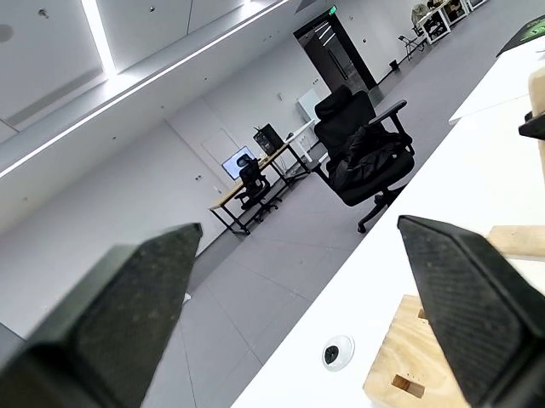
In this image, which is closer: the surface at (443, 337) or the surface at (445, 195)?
surface at (443, 337)
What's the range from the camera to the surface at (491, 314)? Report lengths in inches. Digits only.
2.0
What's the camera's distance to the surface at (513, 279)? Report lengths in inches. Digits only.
2.0
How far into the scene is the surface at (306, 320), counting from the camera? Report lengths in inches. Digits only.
17.2
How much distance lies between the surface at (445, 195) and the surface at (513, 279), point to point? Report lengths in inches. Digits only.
19.0
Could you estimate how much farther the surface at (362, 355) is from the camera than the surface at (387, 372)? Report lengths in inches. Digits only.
2.2
